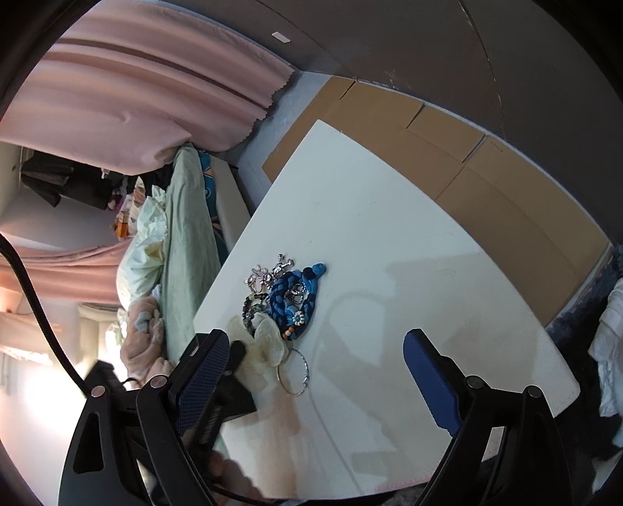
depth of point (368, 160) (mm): 193
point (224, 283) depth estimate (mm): 359
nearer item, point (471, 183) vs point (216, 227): point (471, 183)
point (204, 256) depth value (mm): 635
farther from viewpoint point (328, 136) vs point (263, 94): point (263, 94)
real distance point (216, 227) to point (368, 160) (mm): 765
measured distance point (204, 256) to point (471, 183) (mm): 751
